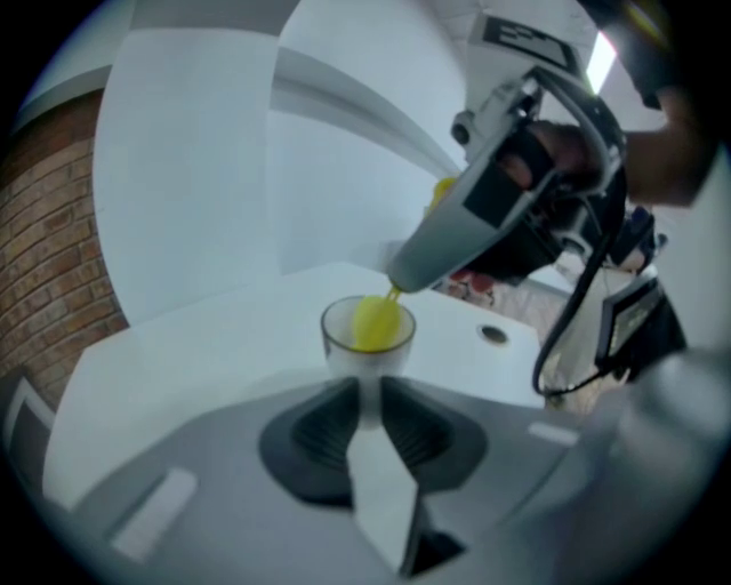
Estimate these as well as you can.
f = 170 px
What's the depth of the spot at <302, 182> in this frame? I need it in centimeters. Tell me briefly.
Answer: About 55 cm.
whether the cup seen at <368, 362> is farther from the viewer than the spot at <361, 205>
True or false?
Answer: False
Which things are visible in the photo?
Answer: The photo shows a cup, a yellow object, a white table, a brick wall, grippers and part of a person's arm.
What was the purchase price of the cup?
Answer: The price of the cup cannot be determined from the photo.
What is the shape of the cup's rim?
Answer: The rim is round.
